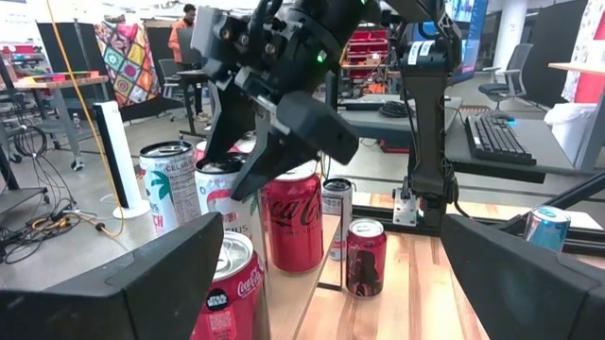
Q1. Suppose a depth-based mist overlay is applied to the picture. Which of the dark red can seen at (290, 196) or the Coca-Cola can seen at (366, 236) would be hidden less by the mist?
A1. the dark red can

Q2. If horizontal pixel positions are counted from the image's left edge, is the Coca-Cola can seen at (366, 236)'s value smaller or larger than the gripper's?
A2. larger

